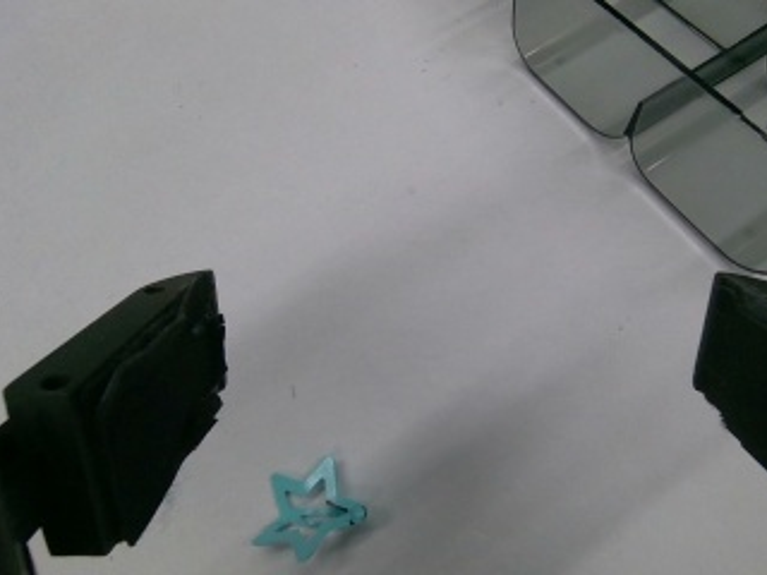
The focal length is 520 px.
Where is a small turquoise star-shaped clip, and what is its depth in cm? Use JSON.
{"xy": [303, 525], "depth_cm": 13.7}
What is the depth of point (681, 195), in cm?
16.4
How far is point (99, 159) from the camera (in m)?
0.19
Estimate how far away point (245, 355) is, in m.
0.16
